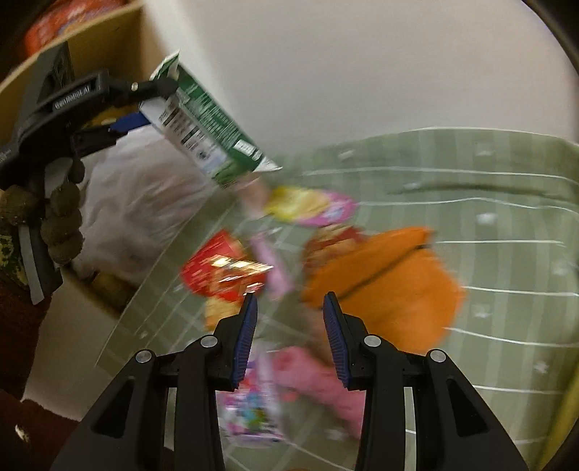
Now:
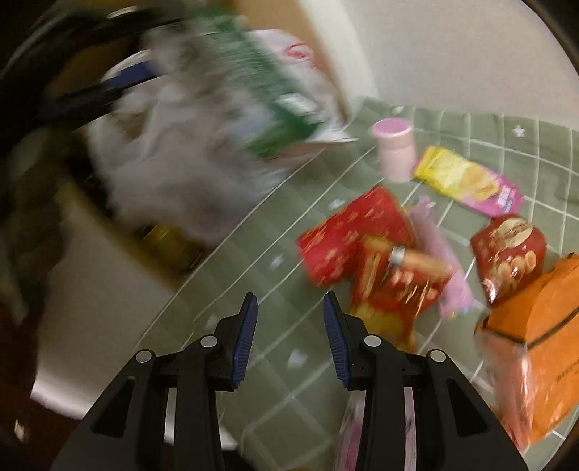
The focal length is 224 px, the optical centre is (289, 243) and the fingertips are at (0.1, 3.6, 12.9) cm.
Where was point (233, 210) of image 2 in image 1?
[147, 257]
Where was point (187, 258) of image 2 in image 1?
[123, 295]
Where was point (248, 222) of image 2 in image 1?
[159, 262]
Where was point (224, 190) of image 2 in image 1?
[140, 243]
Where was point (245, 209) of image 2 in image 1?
[156, 254]
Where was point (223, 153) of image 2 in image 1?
[137, 217]
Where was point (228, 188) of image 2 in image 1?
[142, 241]
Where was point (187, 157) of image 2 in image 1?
[114, 222]
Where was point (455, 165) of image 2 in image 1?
[294, 196]
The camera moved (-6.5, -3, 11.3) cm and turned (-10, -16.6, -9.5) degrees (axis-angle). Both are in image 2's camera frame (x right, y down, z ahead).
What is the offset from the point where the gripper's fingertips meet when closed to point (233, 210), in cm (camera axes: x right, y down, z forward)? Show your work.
Same point in image 1: (147, 257)
Lens distortion: too large to triangulate
Estimated depth ≈ 26.2 cm
Right of the camera = (x - centre x) * depth / focal length = (233 - 289) * 26.2 / 224 = -6.5 cm
Down from the camera = (y - centre y) * depth / focal length = (210 - 243) * 26.2 / 224 = -3.9 cm
From the fingertips = (right, down, depth) - fingertips = (-6.5, -3.9, 26.2) - (0.1, 3.6, 12.9) = (-6.6, -7.5, 13.3) cm
Is that point where the fingertips would close? no
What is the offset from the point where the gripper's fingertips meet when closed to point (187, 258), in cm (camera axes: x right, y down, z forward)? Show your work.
Same point in image 1: (123, 295)
Lens distortion: too large to triangulate
Estimated depth ≈ 28.1 cm
Right of the camera ≈ -13.8 cm
Down from the camera ≈ 2.1 cm
From the fingertips = (right, down, depth) - fingertips = (-13.8, 2.1, 28.1) - (0.1, 3.6, 12.9) = (-13.9, -1.5, 15.2) cm
Is that point where the fingertips would close? no
